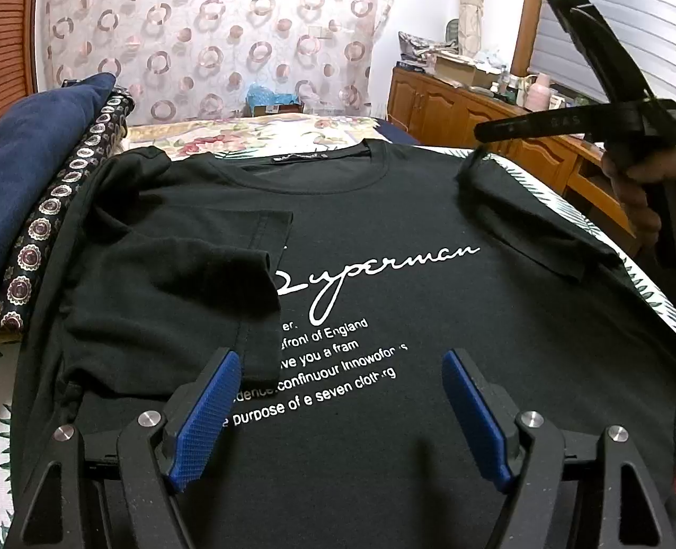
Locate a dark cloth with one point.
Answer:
(52, 212)

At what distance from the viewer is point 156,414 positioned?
7.2 cm

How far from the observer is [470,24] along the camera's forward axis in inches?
65.91

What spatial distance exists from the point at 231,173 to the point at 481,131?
0.22m

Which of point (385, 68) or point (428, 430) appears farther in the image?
point (385, 68)

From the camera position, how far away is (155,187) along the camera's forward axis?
252 millimetres

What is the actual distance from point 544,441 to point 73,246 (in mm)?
232

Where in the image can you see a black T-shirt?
(402, 243)

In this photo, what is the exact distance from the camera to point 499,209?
281 mm

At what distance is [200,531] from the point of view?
87 mm

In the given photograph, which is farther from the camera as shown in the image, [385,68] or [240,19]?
[385,68]

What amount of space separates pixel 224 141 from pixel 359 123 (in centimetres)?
66.8

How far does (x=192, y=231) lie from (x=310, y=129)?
47.66 inches

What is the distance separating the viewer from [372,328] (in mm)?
173

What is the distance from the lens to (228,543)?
0.09 m

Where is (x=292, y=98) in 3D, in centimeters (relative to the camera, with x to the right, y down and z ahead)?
(-29.4, -111.5, 186.8)

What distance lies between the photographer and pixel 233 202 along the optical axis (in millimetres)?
250

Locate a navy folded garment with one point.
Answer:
(5, 190)

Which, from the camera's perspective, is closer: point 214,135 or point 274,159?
point 274,159

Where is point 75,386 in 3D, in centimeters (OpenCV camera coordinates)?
(-12.9, 5.5, 11.7)
